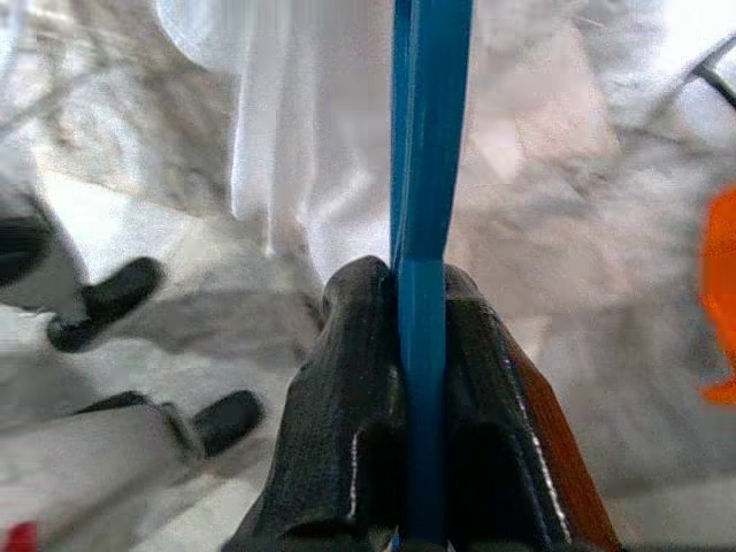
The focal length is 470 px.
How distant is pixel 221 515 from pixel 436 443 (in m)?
0.707

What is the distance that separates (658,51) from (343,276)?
1198mm

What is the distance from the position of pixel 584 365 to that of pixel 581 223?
0.846 ft

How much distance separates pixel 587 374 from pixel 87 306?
30.75 inches

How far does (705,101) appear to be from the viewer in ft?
3.172

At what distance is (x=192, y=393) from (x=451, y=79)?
2.336 feet

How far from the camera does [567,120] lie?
918 millimetres

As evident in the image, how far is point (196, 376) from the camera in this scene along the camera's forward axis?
694 mm

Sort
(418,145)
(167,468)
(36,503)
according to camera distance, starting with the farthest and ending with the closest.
1. (167,468)
2. (36,503)
3. (418,145)

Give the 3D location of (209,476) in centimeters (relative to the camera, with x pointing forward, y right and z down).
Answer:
(66.7, -22.7, 29.4)

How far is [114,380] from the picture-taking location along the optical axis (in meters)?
0.682

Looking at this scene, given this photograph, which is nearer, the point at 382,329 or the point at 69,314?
the point at 382,329

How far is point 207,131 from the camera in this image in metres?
0.812

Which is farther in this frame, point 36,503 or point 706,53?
point 706,53

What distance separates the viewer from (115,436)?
292 mm

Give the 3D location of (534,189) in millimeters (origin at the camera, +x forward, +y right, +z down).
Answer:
(863, 308, -154)

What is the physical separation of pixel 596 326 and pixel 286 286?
0.533m

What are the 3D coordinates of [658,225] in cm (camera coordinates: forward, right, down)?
(87.9, 54.9, -8.7)

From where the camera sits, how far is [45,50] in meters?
0.834

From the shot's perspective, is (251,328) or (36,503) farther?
(251,328)

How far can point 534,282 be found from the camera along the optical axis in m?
0.811

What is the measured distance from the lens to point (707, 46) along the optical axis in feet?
3.309

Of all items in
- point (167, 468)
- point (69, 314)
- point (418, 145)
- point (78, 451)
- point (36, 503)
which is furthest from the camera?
point (69, 314)
